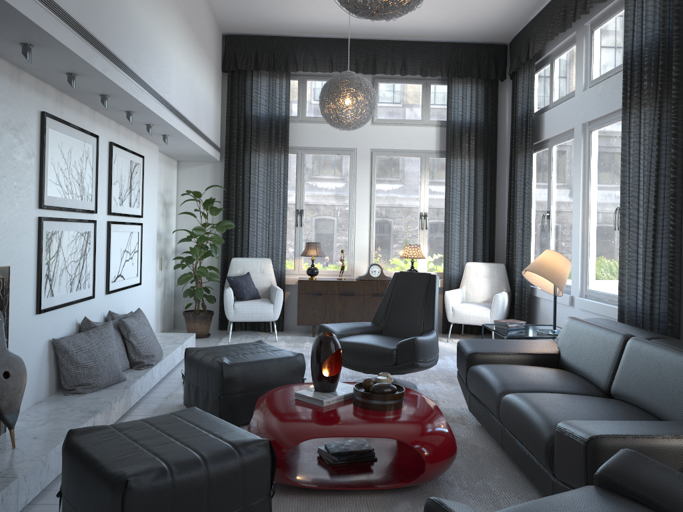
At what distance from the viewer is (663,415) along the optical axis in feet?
8.18

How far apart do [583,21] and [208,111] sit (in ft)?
11.6

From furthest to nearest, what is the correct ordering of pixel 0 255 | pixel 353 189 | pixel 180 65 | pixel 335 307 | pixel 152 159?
pixel 353 189
pixel 335 307
pixel 152 159
pixel 180 65
pixel 0 255

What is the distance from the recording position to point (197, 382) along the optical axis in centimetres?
348

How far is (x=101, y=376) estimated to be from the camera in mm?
3464

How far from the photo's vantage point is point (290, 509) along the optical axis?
7.68 feet

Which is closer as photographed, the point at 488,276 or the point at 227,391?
the point at 227,391

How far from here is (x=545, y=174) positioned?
5976 mm

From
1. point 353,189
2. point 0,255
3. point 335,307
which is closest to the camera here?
point 0,255

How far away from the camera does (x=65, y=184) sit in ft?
11.3

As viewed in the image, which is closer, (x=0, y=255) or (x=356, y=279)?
(x=0, y=255)

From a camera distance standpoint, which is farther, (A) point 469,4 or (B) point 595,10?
(A) point 469,4

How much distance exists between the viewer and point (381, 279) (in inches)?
249

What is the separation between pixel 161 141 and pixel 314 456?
10.9 ft

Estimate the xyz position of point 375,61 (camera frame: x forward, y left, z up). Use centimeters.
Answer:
(659, -38, 190)

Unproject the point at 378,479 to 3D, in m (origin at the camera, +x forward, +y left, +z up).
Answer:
(2.61, -0.16, -1.09)

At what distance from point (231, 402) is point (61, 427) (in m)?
0.86

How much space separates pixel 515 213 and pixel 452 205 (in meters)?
0.70

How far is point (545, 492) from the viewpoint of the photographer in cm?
237

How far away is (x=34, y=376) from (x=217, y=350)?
0.99 meters

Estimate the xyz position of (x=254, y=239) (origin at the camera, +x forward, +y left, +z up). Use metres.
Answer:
(6.59, 0.97, -0.07)

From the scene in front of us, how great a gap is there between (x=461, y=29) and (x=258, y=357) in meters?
4.39

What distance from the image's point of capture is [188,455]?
1911 millimetres
